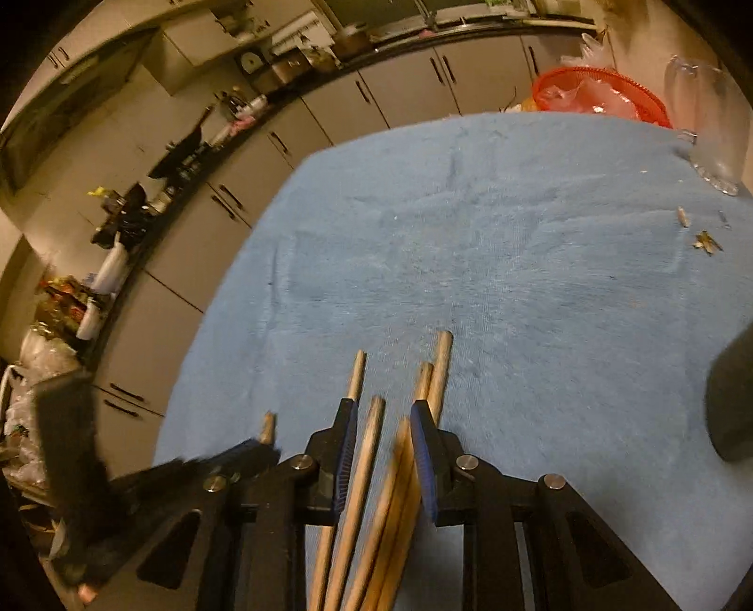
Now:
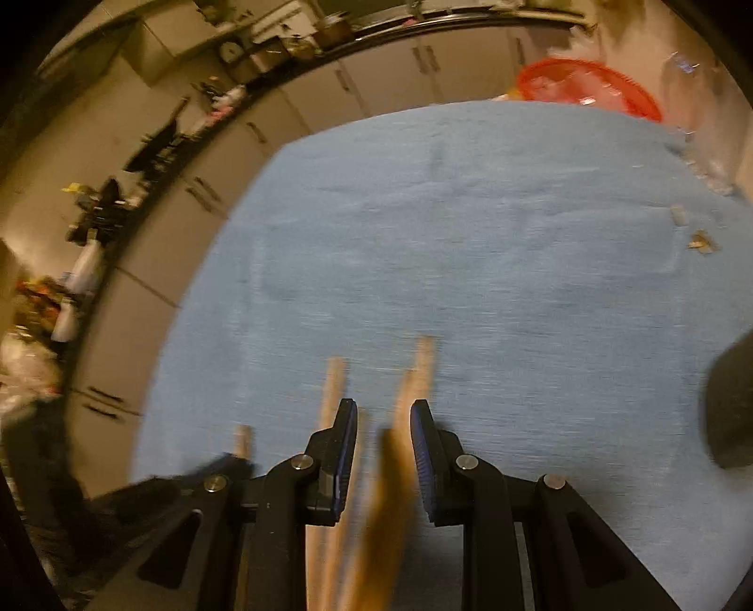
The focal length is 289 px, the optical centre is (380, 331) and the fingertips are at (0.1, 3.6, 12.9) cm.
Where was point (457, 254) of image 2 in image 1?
[472, 257]
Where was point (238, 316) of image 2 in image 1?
[265, 315]
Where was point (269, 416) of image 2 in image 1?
[295, 405]
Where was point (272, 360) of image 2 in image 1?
[298, 354]
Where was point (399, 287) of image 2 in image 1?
[418, 288]
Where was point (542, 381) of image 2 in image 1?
[549, 375]
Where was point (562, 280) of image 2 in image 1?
[569, 281]
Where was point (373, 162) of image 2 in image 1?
[395, 173]
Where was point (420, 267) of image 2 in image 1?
[438, 270]
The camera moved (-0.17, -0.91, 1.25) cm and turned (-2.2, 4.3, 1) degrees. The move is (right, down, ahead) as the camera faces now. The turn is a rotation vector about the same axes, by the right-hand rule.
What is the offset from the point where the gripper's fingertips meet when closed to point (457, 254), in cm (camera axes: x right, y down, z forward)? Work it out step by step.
Match in image 1: (472, 257)
Lens distortion: small
With the camera's turn undone = (472, 257) rotated by (2.2, -4.3, -1) degrees = (448, 245)
Shift in x = 448 − 457 = -9 px, too small to triangulate
Depth ≈ 17.7 cm
Right of the camera ≈ 5.0 cm
Down from the camera ≈ -5.0 cm
From the fingertips = (right, down, depth) − fingertips = (5.0, -5.0, 17.7) − (0.1, 3.6, 12.9) = (4.9, -8.6, 4.8) cm
Would closing now pinch that exact spot? no
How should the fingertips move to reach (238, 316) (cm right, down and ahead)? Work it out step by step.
Match in image 1: (265, 315)
Lens distortion: too large to triangulate
Depth ≈ 23.4 cm
Right of the camera ≈ -12.6 cm
Down from the camera ≈ -1.4 cm
From the fingertips = (right, down, depth) − fingertips = (-12.6, -1.4, 23.4) − (0.1, 3.6, 12.9) = (-12.7, -5.0, 10.5) cm
Would closing now pinch that exact spot? no
